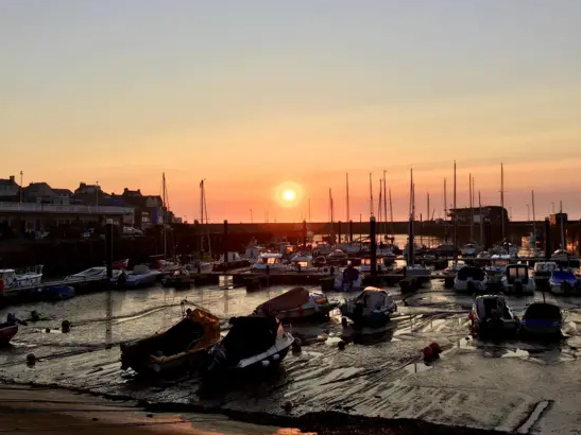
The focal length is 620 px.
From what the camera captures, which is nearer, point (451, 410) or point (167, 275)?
point (451, 410)

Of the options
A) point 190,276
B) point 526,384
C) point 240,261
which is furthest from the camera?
point 240,261

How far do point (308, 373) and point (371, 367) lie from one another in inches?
99.7

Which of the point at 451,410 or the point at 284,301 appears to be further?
the point at 284,301

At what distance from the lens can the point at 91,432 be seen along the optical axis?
14.9m

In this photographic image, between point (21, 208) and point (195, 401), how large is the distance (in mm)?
65291

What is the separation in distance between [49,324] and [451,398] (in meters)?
24.8

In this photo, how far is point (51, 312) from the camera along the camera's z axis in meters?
40.3

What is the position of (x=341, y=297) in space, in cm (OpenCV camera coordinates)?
(387, 609, 4706)

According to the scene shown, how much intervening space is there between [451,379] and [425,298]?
78.9 feet

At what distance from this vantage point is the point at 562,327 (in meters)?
30.9

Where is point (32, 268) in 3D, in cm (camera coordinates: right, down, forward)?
(-2392, 478, 5783)

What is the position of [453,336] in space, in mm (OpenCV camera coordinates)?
(7692, 5660, 29339)

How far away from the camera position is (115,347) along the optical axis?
1102 inches

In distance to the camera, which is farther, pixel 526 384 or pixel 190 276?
pixel 190 276

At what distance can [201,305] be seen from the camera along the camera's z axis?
4466 cm

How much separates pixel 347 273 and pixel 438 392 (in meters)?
31.2

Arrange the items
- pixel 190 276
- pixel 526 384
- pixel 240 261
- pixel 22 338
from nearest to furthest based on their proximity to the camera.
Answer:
pixel 526 384 < pixel 22 338 < pixel 190 276 < pixel 240 261

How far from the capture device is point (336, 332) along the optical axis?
104 ft

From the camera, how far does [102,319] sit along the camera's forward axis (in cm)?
3708

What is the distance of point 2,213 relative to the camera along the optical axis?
7395 cm

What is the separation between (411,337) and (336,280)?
73.0 ft

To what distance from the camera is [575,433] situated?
51.0 feet
